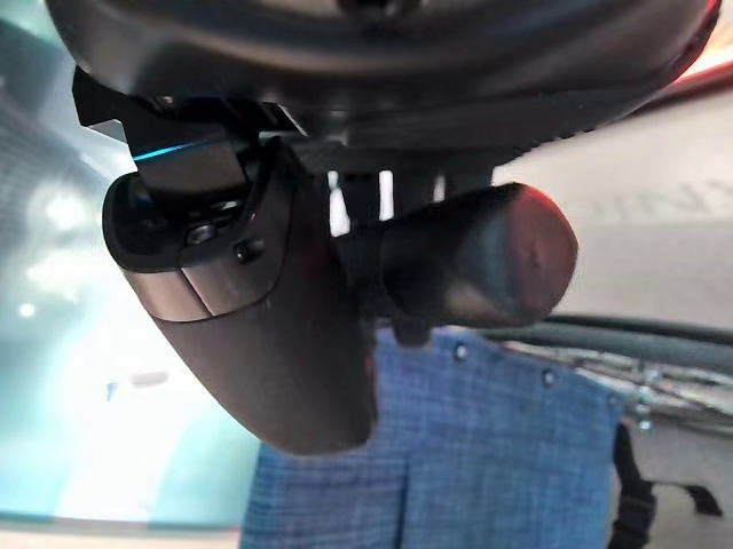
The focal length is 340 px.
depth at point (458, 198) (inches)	3
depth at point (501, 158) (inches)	3
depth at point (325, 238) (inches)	3
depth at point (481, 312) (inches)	3
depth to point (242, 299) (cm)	6
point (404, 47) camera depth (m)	0.04
